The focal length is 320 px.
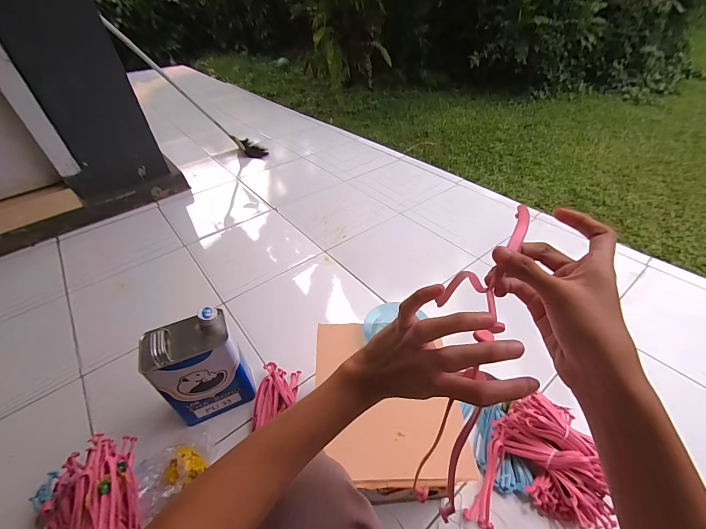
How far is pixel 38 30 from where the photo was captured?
3.441 feet

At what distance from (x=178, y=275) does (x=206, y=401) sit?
0.610 metres

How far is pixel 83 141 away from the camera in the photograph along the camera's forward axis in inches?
48.87

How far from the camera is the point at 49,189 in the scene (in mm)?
1225

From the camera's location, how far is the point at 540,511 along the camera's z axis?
0.599 metres

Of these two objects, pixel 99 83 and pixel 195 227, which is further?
pixel 195 227

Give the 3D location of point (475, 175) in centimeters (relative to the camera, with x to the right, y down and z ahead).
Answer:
(76.2, -55.7, 201.1)

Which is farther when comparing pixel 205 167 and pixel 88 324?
pixel 205 167

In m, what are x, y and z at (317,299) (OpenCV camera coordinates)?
(-0.126, 0.123, 1.146)

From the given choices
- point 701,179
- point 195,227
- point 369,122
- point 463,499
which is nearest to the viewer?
point 463,499

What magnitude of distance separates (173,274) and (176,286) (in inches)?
1.79

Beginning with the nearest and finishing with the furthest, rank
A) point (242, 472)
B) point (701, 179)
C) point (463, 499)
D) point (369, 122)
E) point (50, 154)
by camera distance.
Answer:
point (242, 472) < point (463, 499) < point (50, 154) < point (701, 179) < point (369, 122)

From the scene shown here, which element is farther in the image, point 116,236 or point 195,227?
point 195,227

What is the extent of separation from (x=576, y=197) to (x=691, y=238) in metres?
0.511

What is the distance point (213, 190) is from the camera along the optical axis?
1679mm

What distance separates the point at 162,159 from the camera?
1.440 meters

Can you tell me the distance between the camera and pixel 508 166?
2051 mm

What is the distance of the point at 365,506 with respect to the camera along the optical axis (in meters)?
0.319

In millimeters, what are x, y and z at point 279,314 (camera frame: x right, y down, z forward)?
(-252, 170, 1102)

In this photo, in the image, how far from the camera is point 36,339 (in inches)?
42.44

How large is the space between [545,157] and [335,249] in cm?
174.2

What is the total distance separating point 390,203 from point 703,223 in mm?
1578

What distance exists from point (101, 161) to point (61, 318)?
2.059ft
